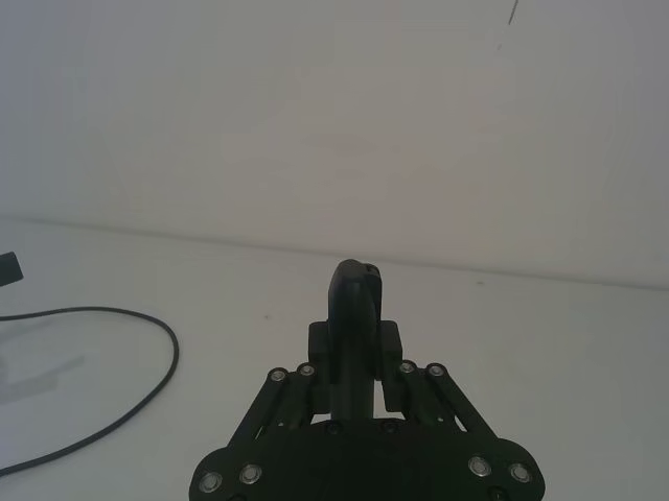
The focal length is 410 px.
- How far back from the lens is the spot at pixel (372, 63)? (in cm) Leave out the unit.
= 50.1
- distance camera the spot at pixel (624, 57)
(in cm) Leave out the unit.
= 45.4
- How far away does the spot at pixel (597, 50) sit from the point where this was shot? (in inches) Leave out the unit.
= 17.9
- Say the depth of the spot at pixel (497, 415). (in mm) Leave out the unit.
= 354
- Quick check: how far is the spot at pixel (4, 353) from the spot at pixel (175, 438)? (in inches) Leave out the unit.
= 9.2
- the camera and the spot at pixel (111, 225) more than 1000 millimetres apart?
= No
